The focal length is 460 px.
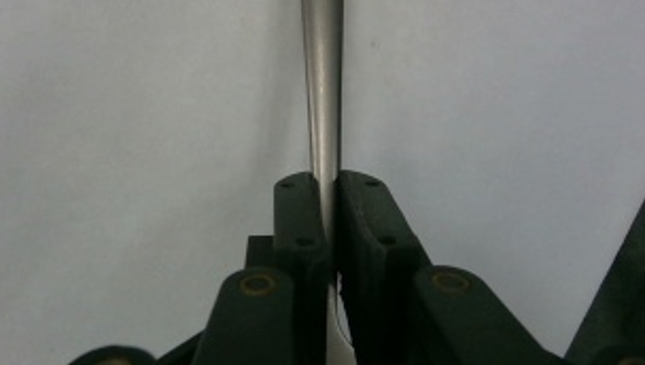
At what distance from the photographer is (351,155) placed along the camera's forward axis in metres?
0.126

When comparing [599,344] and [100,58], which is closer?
[100,58]

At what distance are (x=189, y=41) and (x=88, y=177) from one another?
0.149 feet

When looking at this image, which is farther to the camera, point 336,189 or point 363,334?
point 336,189

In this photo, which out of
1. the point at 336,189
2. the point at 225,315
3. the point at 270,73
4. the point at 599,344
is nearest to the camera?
the point at 225,315

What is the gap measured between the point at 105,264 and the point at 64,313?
16 millimetres

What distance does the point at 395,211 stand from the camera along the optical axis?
85 mm

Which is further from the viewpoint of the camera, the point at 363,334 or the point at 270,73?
the point at 270,73

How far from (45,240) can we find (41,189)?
0.044 feet

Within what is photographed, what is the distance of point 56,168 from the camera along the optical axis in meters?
0.117

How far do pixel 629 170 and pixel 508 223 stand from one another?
39 mm

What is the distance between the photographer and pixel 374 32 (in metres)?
0.128

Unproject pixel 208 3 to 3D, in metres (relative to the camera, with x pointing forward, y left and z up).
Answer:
(0.122, 0.031, 0.049)

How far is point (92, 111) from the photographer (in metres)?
0.118

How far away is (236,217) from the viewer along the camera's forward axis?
0.402 feet

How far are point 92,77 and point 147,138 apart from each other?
22 mm

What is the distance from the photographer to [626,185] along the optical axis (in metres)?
0.136

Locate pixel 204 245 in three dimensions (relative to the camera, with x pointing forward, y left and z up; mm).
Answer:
(121, 32, -17)

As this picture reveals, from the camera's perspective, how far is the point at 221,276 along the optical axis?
0.122m

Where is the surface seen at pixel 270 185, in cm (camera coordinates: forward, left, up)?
(12.4, 1.4, -0.1)

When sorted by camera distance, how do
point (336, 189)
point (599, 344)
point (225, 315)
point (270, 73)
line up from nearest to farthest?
point (225, 315) < point (336, 189) < point (270, 73) < point (599, 344)

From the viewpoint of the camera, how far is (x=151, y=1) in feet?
0.395

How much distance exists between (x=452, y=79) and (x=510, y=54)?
1.8 centimetres
